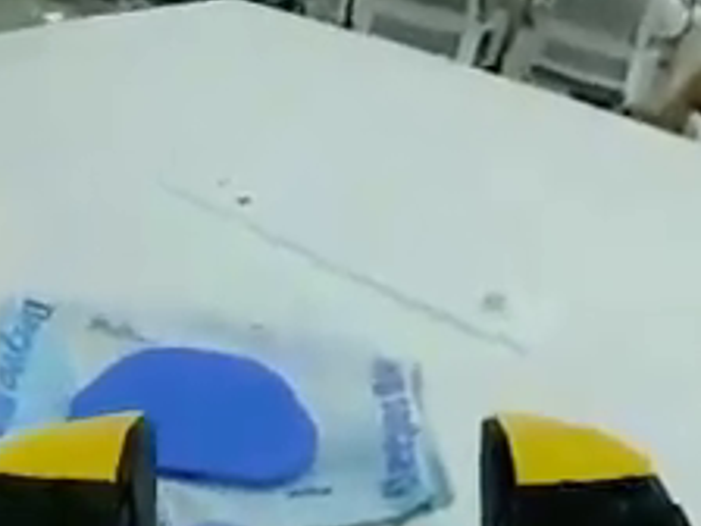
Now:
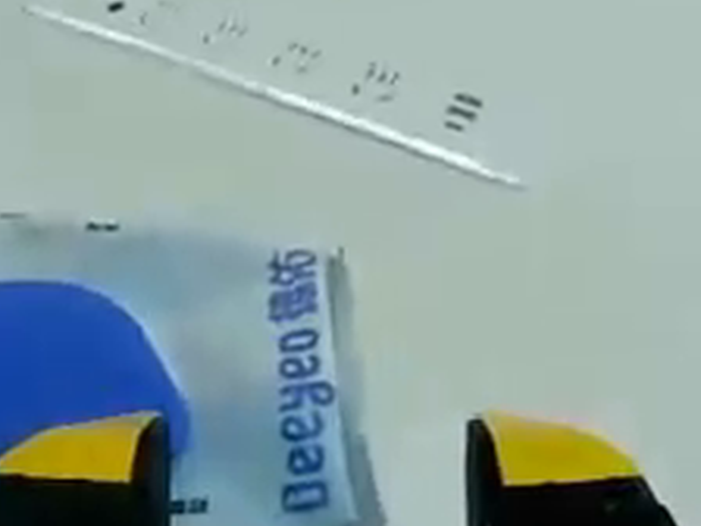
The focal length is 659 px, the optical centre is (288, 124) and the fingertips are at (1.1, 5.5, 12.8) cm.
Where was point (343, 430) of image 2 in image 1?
[425, 450]
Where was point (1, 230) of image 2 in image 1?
[185, 316]
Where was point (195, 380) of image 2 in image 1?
[326, 421]
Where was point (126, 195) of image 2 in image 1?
[267, 312]
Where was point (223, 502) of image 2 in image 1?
[342, 489]
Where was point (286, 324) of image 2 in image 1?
[385, 396]
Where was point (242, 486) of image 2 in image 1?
[355, 480]
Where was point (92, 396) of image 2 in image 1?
[256, 426]
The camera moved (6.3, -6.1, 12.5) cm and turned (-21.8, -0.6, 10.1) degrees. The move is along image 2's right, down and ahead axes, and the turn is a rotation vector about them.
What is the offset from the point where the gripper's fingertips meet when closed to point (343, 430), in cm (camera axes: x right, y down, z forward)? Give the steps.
Same point in image 1: (425, 450)
Lens distortion: too large to triangulate
Depth ≈ 16.9 cm
Right of the camera ≈ 1.5 cm
Down from the camera ≈ 8.5 cm
From the fingertips = (right, down, depth) − fingertips = (1.5, 8.5, 16.9) − (1.1, 5.5, 12.8) = (0.4, 3.0, 4.1) cm
Would the fingertips close on that exact spot? no
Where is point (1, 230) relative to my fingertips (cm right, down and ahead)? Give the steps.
Same point in image 1: (185, 316)
Lens distortion: too large to triangulate
Depth ≈ 22.7 cm
Right of the camera ≈ -10.7 cm
Down from the camera ≈ 3.9 cm
From the fingertips = (right, down, depth) − fingertips = (-10.7, 3.9, 22.7) − (1.1, 5.5, 12.8) = (-11.8, -1.6, 9.9) cm
Would the fingertips close on that exact spot? no
